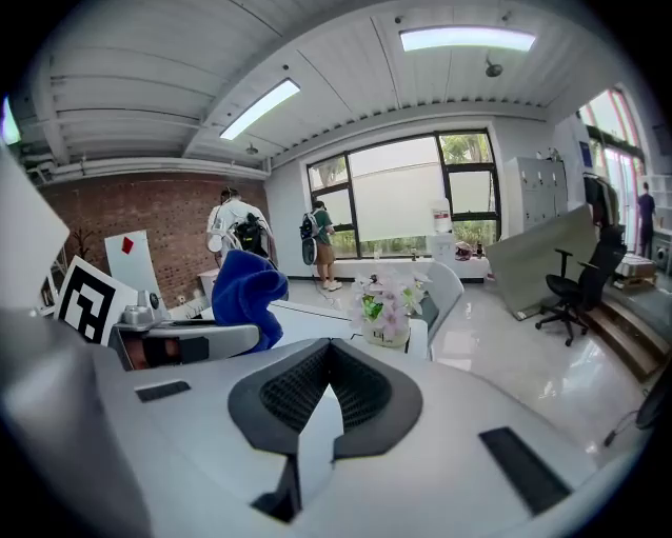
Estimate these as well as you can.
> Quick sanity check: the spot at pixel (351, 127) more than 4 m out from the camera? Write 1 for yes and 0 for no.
0
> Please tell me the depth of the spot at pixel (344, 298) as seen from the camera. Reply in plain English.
Approximately 2.54 m.
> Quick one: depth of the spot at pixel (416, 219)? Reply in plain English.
Depth: 2.58 m.
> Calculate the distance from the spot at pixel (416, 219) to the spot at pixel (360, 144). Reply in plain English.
About 1.71 m.
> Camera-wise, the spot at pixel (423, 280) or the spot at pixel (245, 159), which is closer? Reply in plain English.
the spot at pixel (423, 280)
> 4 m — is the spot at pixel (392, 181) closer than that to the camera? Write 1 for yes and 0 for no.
1
